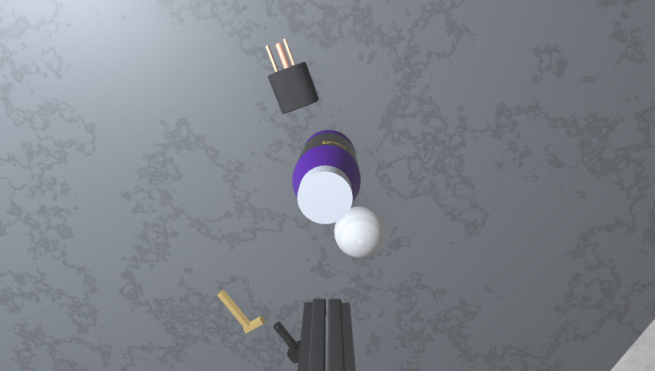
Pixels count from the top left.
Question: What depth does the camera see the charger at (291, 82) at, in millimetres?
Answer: I'd say 262 millimetres.

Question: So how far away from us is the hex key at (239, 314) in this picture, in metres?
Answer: Around 0.34 metres.

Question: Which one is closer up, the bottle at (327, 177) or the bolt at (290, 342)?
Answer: The bottle, by the look of it.

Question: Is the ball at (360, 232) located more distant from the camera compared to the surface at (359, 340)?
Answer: Nope

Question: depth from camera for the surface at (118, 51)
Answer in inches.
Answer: 11 inches or so.

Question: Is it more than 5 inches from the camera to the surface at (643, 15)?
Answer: Yep

